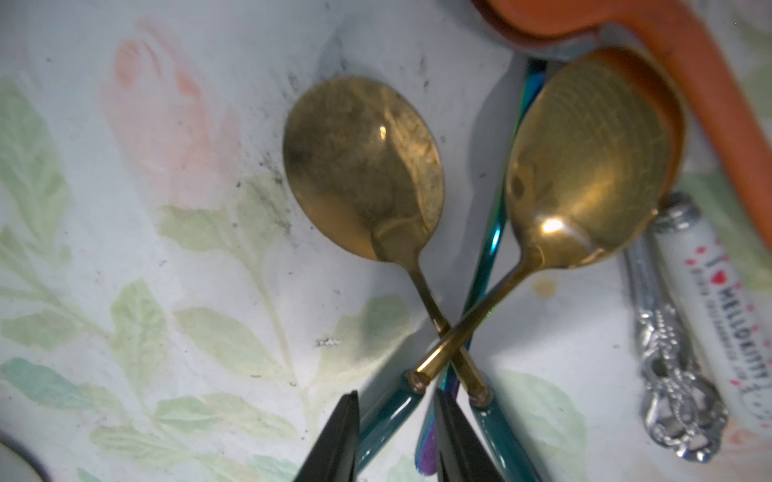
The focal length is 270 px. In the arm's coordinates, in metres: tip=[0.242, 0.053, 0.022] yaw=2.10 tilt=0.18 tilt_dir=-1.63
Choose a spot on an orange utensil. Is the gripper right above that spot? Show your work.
Orange utensil: at (679, 35)
Going straight down, the gripper lands at: (391, 385)
Error right in the picture ≈ 0.056 m
Error up in the picture ≈ 0.097 m
Picture right, in the arm's axes = (cos(yaw), sin(yaw)) = (cos(2.10), sin(2.10)) = (-0.505, 0.863)
Picture up, in the arm's axes = (-sin(yaw), cos(yaw)) = (-0.863, -0.505)
Move = error right × picture right + error up × picture up = 0.056 × (-0.505, 0.863) + 0.097 × (-0.863, -0.505) = (-0.112, -0.001) m
Goal = tip + move = (0.242, 0.053) + (-0.112, -0.001) = (0.130, 0.052) m
Length of the move = √((-0.112)² + (-0.001)²) = 0.112 m
Lined up (within 0.02 m)? 0.112 ≥ 0.02, so no
